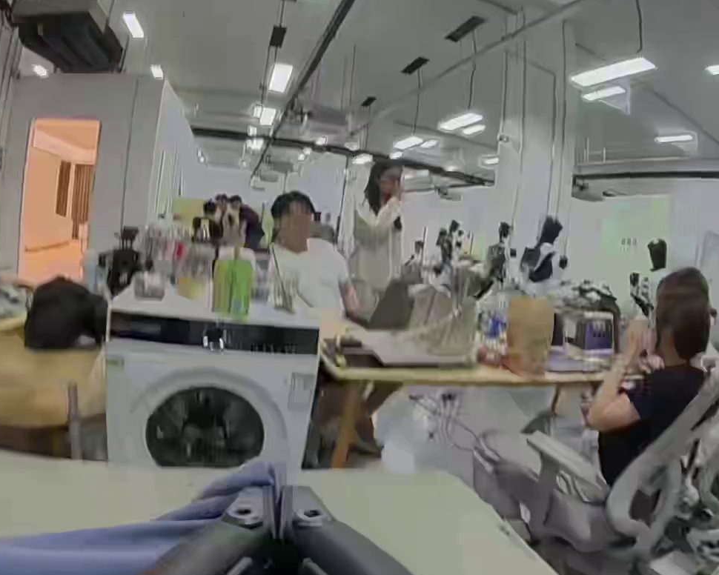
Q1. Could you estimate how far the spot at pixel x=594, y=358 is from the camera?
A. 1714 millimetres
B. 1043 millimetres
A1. A

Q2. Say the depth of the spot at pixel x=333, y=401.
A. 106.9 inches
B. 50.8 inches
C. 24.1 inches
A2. B

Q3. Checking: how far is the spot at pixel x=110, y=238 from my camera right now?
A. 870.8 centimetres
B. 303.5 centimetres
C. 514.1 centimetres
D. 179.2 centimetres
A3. C

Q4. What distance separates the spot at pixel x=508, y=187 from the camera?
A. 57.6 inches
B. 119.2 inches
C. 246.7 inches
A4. C

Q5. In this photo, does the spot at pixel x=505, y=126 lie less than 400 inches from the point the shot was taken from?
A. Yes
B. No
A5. A

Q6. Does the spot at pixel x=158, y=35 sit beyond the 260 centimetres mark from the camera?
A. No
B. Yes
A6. B

